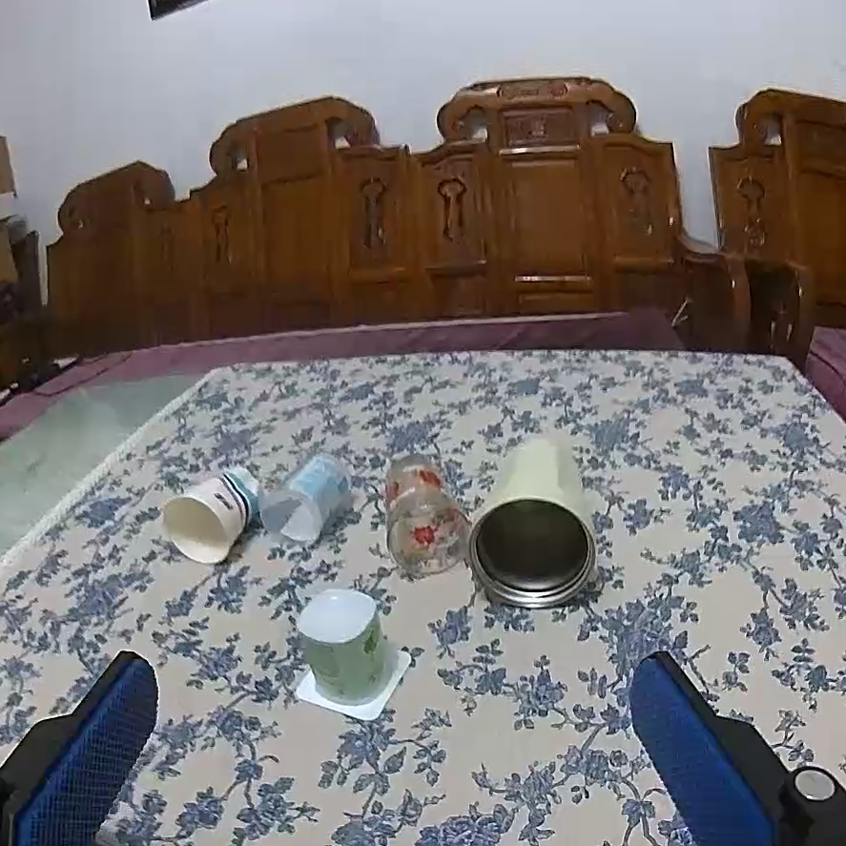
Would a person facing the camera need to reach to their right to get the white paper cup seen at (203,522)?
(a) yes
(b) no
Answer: a
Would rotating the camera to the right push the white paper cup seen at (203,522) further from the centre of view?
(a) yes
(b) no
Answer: a
